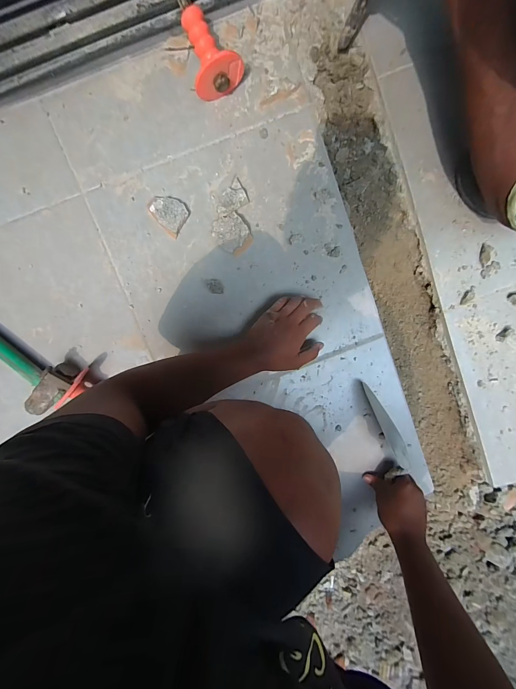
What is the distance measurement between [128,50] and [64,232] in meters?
0.300

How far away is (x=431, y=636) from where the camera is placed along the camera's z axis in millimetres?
370

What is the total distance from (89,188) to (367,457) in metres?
0.687

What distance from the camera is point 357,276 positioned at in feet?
1.722

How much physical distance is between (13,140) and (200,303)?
15.34 inches

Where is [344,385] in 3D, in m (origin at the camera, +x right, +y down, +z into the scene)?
(0.161, 0.076, 0.552)

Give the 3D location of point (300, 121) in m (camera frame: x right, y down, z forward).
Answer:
(0.071, -0.369, 0.495)

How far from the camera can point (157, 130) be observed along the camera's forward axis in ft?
1.595

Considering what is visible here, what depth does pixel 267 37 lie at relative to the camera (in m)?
0.475

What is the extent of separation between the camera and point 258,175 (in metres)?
0.500

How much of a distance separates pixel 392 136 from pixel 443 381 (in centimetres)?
46.9

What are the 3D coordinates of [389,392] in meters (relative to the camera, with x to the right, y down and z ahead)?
(0.246, 0.090, 0.556)

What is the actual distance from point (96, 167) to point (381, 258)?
21.22 inches

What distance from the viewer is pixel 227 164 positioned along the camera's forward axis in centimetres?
49.6

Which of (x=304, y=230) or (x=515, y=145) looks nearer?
(x=515, y=145)

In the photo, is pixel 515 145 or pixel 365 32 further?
pixel 365 32

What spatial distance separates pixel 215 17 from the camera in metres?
0.463

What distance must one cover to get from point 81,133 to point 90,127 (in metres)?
0.018

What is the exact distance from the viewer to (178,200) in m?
0.494

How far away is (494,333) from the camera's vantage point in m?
0.547

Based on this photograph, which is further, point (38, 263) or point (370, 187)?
point (370, 187)
